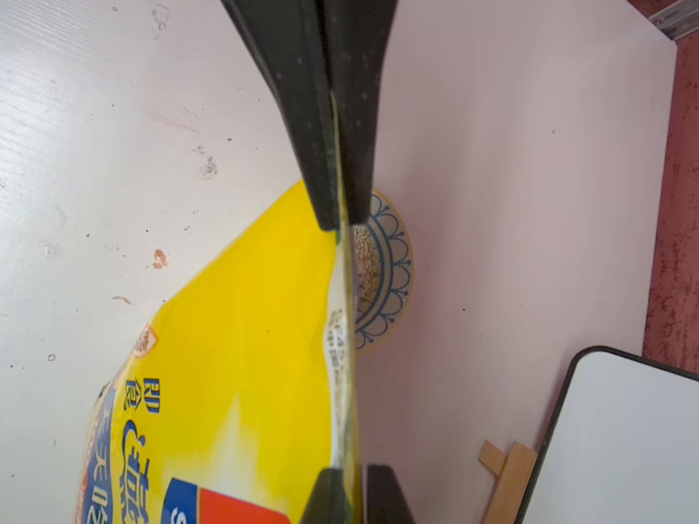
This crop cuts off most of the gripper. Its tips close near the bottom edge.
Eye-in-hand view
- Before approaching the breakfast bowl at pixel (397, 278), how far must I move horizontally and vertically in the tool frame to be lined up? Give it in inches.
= right 1.3 / down 2.7
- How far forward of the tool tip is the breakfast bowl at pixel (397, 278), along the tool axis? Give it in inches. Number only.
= 8.5
